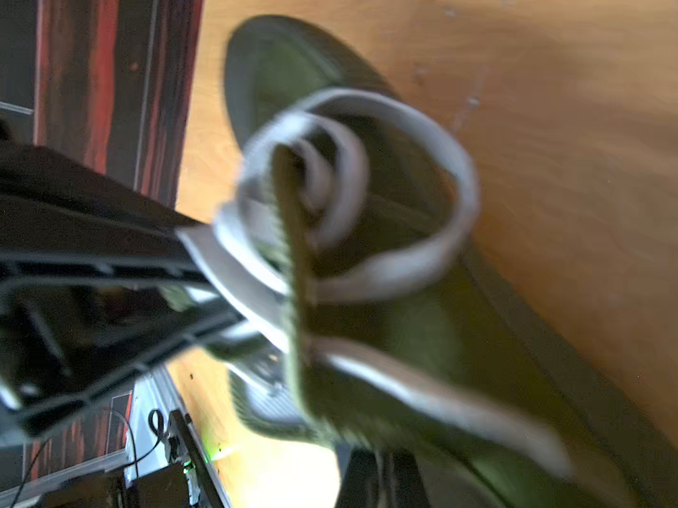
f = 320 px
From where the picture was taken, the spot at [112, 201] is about 95 mm away.
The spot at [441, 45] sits 179 mm from the camera.
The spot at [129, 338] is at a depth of 99 mm.
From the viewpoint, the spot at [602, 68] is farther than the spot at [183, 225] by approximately 24 mm.
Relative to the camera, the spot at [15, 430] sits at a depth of 89 mm.
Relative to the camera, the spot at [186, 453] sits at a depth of 425 mm.
